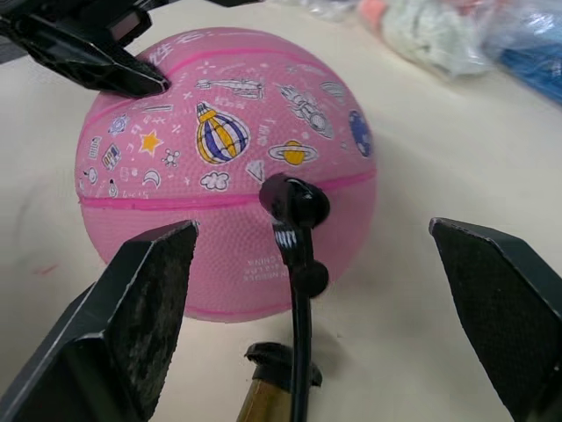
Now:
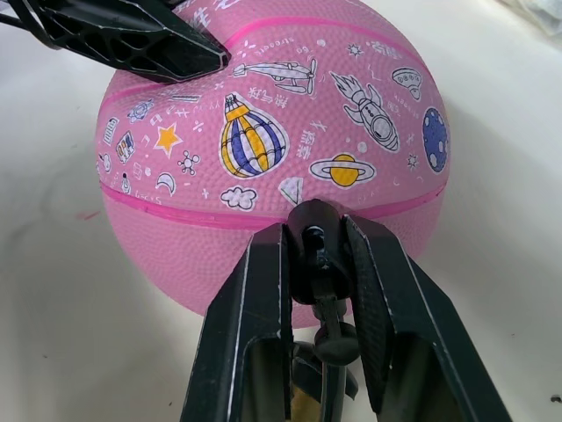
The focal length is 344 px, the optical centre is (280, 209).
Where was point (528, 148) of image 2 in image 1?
[447, 166]
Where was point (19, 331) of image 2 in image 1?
out of view
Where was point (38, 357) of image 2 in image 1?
out of view
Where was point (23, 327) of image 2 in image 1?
out of view
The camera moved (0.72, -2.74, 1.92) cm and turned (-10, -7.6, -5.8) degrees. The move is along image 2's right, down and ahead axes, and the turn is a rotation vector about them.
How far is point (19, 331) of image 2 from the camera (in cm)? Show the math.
Same point in image 1: out of view, so can't triangulate
Depth by eye ≈ 26.1 cm
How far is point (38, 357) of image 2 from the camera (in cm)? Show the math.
Same point in image 1: out of view, so can't triangulate
Depth by eye ≈ 24.7 cm
